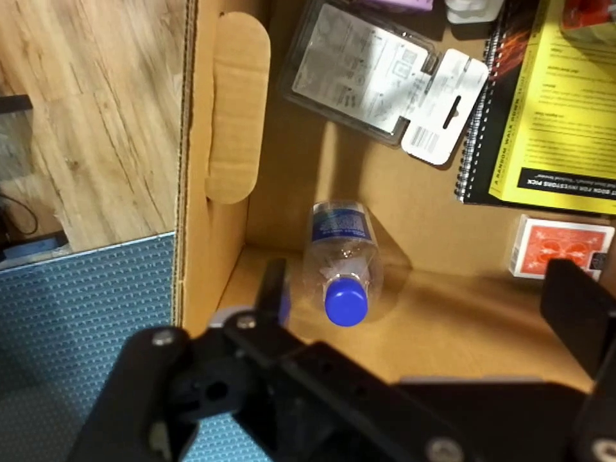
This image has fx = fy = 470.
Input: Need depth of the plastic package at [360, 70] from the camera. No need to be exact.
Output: about 43cm
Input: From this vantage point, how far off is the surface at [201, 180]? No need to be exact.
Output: about 25cm
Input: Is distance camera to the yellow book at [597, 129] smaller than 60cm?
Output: yes
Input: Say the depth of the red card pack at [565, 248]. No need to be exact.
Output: about 48cm
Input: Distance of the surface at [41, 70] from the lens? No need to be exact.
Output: about 131cm
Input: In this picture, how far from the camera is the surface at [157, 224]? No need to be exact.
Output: about 146cm
